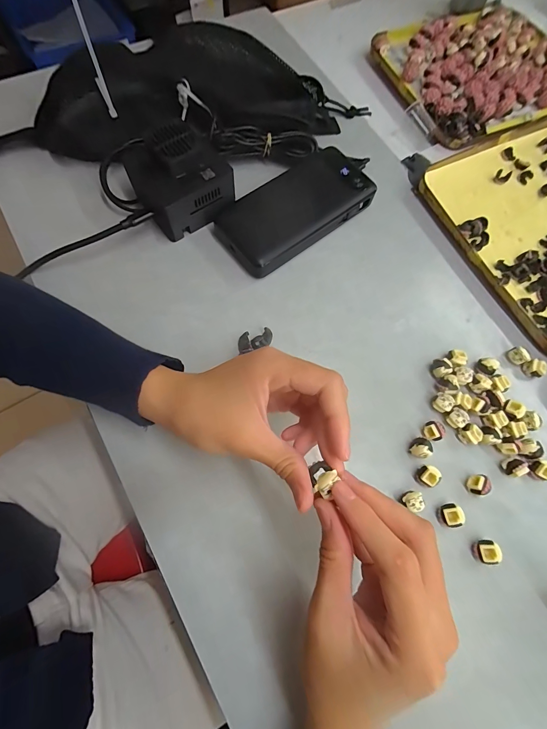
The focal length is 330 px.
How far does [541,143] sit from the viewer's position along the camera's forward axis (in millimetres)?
382

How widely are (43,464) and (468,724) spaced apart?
49.6cm

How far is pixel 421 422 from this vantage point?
0.914ft

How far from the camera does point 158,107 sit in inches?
12.81

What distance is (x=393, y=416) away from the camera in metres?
0.28

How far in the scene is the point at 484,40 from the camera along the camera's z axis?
40.6 centimetres

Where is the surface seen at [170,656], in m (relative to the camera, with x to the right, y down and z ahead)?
(-0.120, 0.340, 0.380)

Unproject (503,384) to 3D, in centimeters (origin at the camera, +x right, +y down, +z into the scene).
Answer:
(20.0, 1.7, 28.3)

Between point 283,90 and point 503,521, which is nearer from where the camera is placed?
point 503,521

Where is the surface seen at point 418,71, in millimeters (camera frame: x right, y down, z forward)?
(180, -365, 405)

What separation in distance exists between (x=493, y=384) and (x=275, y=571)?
23.8 cm

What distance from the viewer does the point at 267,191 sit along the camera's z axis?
1.041 feet

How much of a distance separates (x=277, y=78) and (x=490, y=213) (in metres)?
0.29

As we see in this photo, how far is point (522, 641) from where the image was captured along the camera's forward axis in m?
0.24

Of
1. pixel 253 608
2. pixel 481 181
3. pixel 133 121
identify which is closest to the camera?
pixel 253 608

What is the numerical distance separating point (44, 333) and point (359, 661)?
29.0cm

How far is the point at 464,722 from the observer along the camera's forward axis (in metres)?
0.23

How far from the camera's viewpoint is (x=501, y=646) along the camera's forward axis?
0.24 meters

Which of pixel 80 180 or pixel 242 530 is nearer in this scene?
pixel 242 530

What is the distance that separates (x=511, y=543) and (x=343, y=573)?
0.18 meters

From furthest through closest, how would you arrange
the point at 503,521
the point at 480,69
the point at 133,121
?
1. the point at 480,69
2. the point at 133,121
3. the point at 503,521

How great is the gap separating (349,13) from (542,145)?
32.4 cm

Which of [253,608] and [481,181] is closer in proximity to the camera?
[253,608]
